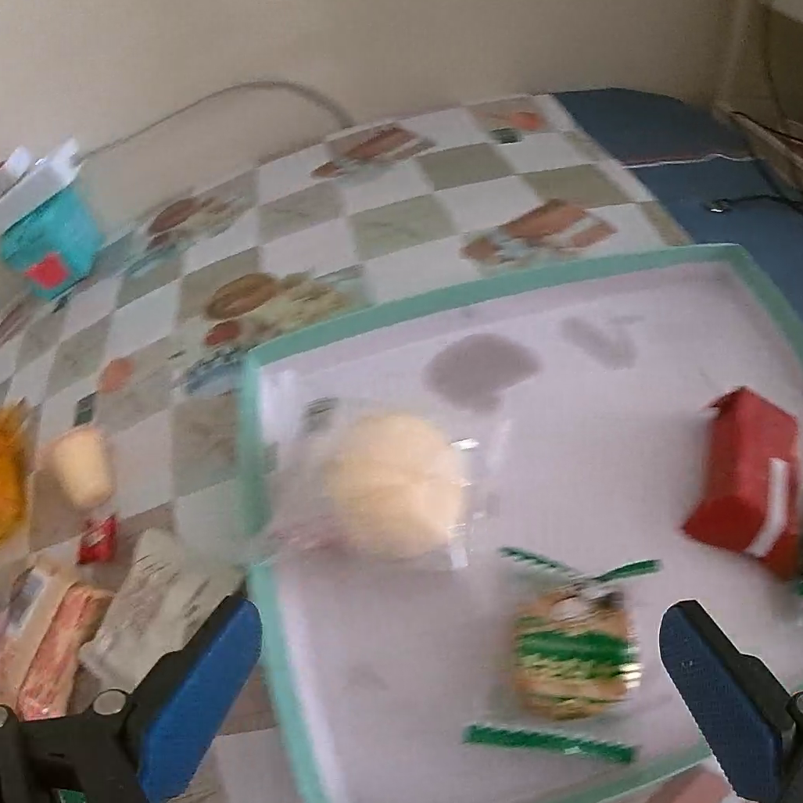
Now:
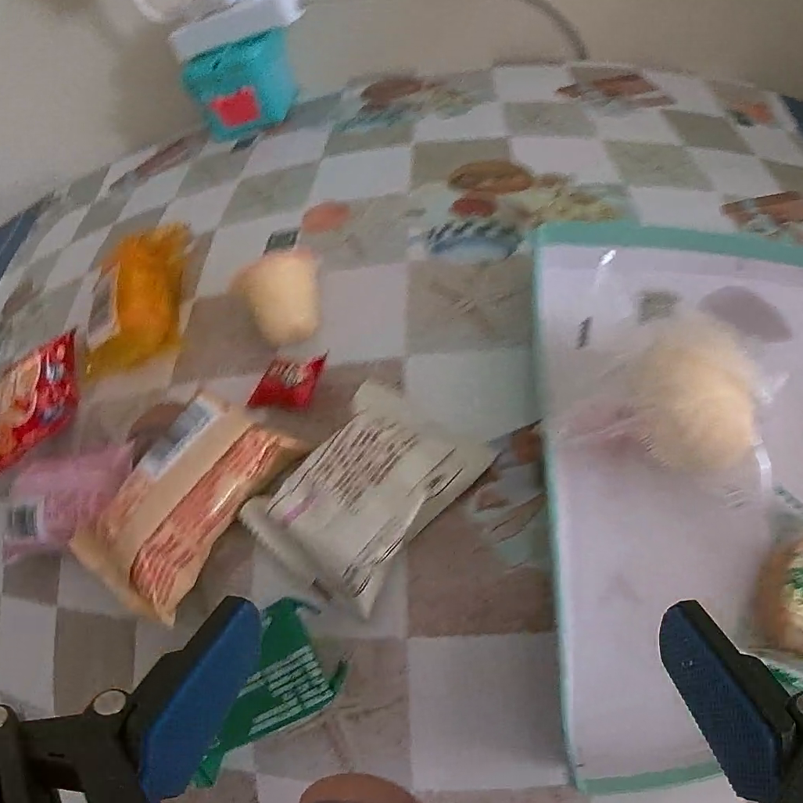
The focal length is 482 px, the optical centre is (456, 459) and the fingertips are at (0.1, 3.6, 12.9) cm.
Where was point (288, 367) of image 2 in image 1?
[92, 527]
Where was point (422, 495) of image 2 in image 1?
[183, 624]
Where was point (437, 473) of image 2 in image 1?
[194, 603]
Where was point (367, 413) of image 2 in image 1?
[144, 560]
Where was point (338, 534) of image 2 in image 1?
[134, 664]
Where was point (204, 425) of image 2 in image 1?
[40, 591]
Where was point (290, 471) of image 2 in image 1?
[104, 617]
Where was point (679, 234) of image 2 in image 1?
[391, 309]
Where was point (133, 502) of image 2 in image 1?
[6, 660]
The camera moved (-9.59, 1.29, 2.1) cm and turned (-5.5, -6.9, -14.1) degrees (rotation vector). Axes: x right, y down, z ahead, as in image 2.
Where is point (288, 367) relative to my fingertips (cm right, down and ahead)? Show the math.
In image 1: (92, 527)
Lens distortion: too large to triangulate
Depth ≈ 20.1 cm
Right of the camera ≈ -7.4 cm
Down from the camera ≈ -4.1 cm
Offset = (right, down, depth) - fingertips = (-7.4, -4.1, 20.1) - (0.1, 3.6, 12.9) = (-7.5, -7.7, 7.2) cm
Between the fingers? no
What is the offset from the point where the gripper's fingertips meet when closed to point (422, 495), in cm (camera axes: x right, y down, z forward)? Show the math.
In image 1: (183, 624)
Lens distortion: too large to triangulate
Depth ≈ 17.3 cm
Right of the camera = (x - centre x) · depth / focal length = (422 - 456) · 17.3 / 482 = -1.2 cm
Down from the camera = (y - centre y) · depth / focal length = (495 - 459) · 17.3 / 482 = 1.3 cm
Offset = (right, down, depth) - fingertips = (-1.2, 1.3, 17.3) - (0.1, 3.6, 12.9) = (-1.3, -2.3, 4.4) cm
Between the fingers? no
